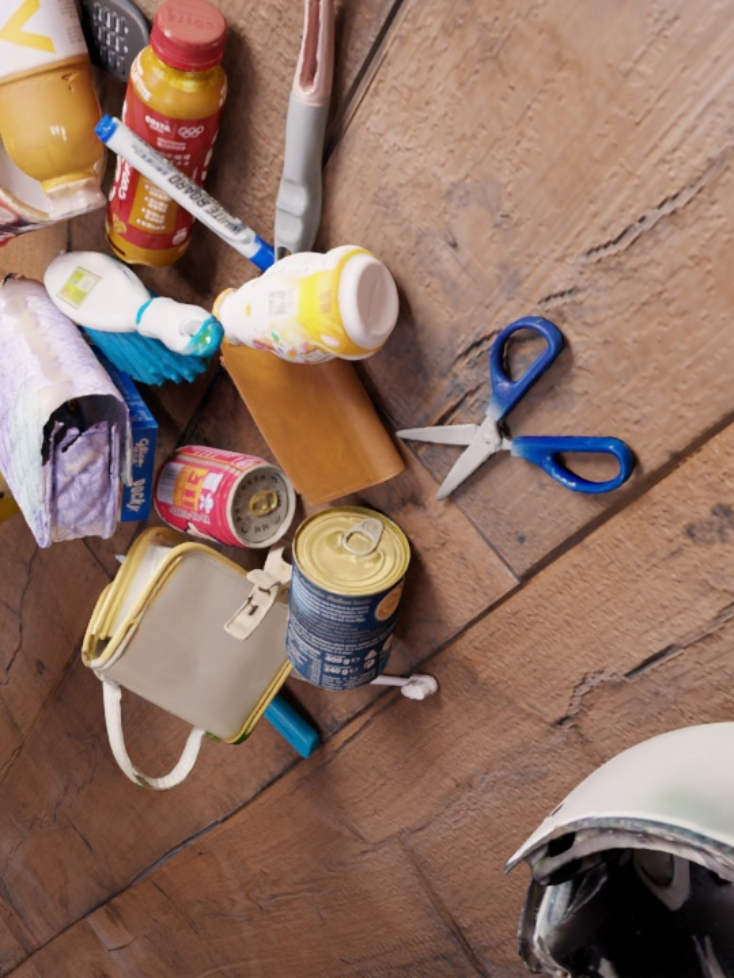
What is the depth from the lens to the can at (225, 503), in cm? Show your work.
Opposite edges: (156, 480), (294, 515)
Actual span across the view ≈ 10.3 cm
Span in the image = √((294 − 156)² + (515 − 480)²) = 142 px
Focal length ≈ 1250 px
Distance from the camera = focal length × actual span / span in the image = 1250 × 10.3 / 142 = 90.7 cm
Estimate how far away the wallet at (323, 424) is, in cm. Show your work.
Opposite edges: (228, 343), (319, 504)
Actual span across the view ≈ 11.9 cm
Span in the image = √((319 − 228)² + (504 − 343)²) = 185 px
Distance from the camera = focal length × actual span / span in the image = 1250 × 11.9 / 185 = 80.4 cm
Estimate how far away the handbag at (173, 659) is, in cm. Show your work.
Opposite edges: (158, 527), (158, 791)
Actual span across the view ≈ 19.9 cm
Span in the image = 791 − 527 = 264 px
Distance from the camera = focal length × actual span / span in the image = 1250 × 19.9 / 264 = 94.2 cm
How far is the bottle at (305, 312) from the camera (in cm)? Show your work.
Opposite edges: (212, 313), (399, 299)
Actual span across the view ≈ 10.7 cm
Span in the image = √((399 − 212)² + (313 − 299)²) = 188 px
Distance from the camera = focal length × actual span / span in the image = 1250 × 10.7 / 188 = 71.1 cm
